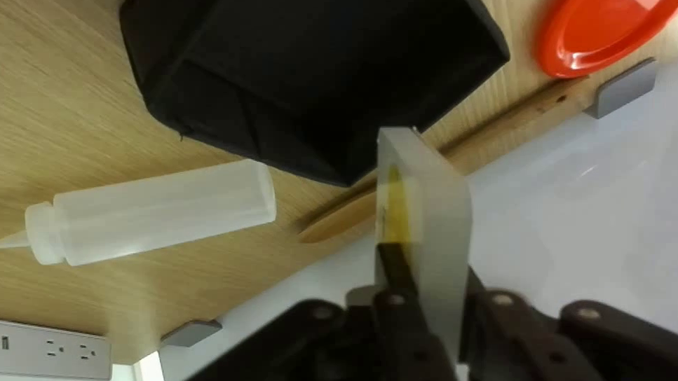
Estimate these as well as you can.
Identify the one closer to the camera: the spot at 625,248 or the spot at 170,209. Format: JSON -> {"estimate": "spot at 170,209"}
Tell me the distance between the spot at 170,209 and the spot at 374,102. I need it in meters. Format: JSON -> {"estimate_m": 0.160}
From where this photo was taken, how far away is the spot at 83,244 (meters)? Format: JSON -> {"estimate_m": 0.330}
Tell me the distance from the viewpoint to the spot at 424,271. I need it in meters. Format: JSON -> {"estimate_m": 0.137}
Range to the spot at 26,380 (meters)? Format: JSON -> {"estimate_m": 0.457}
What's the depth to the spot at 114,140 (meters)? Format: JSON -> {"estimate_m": 0.324}
